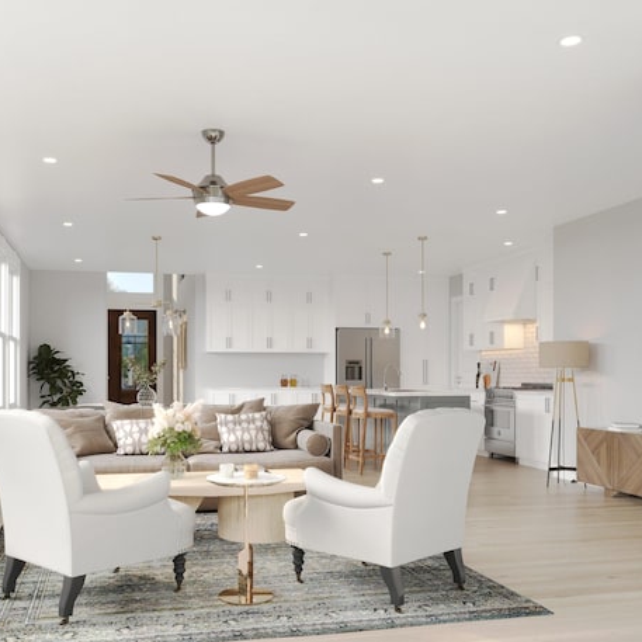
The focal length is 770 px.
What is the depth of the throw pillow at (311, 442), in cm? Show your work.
Edge pixels: (296, 442), (330, 442)
Actual size ≈ 27.8 cm
Apparent size = 330 - 296 = 34 px
Distance = focal length × actual size / apparent size = 770 × 27.8 / 34 = 629.6 cm
